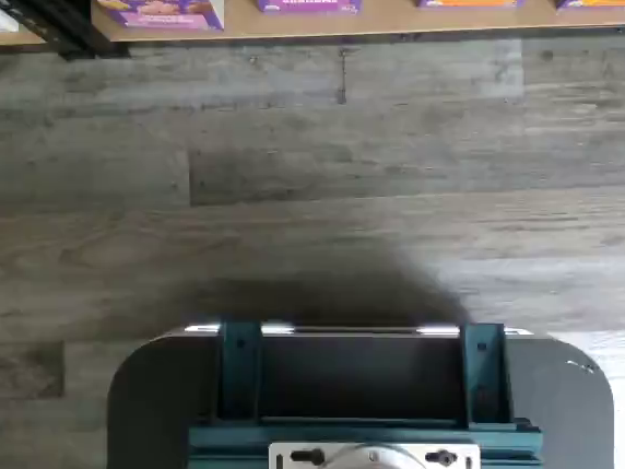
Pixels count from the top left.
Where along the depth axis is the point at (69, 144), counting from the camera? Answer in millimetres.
Maybe 1001 mm.
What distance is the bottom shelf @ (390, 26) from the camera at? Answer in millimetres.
It's 923 mm away.
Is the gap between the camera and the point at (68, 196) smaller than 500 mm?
No.
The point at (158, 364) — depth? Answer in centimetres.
That's 65.5 cm.
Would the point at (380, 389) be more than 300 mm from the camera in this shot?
Yes.
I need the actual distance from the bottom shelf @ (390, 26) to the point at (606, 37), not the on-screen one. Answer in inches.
Best guess: 13.1 in.
